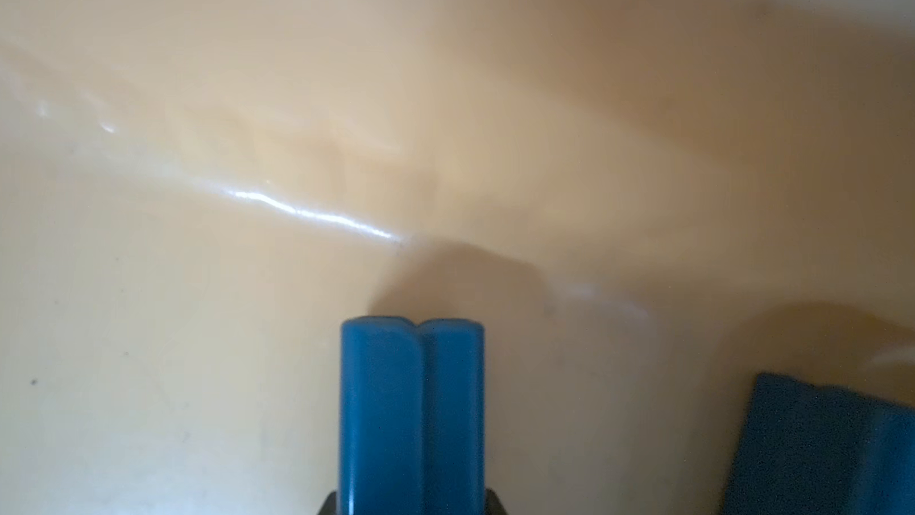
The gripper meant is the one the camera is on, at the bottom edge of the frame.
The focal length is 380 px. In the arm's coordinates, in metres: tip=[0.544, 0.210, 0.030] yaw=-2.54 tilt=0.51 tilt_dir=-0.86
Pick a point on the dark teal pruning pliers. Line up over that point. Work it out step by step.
Dark teal pruning pliers: at (412, 403)
Spot straight below the gripper: (415, 512)
Offset right in the picture: about 0.000 m
Offset up in the picture: about 0.029 m
Picture right, in the arm's axes = (cos(yaw), sin(yaw)) = (cos(-2.54), sin(-2.54)) = (-0.824, -0.566)
Picture up, in the arm's axes = (-sin(yaw), cos(yaw)) = (0.566, -0.824)
Move = offset right * picture right + offset up * picture up = 0.000 * (-0.824, -0.566) + 0.029 * (0.566, -0.824) = (0.016, -0.024) m
Target = tip + move = (0.544, 0.210) + (0.016, -0.024) = (0.560, 0.186) m
Length of the move = sqrt(0.016^2 + (-0.024)^2) = 0.029 m
Lined up already (within 0.02 m)? 0.029 >= 0.02, so no
